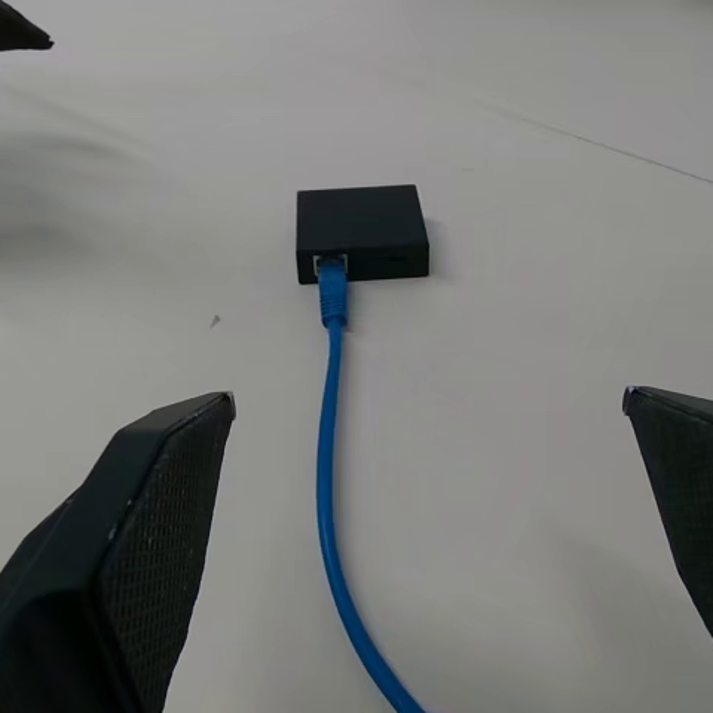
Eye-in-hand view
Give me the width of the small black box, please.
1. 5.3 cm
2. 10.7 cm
1.

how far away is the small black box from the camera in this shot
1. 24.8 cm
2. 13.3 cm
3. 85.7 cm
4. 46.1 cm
1.

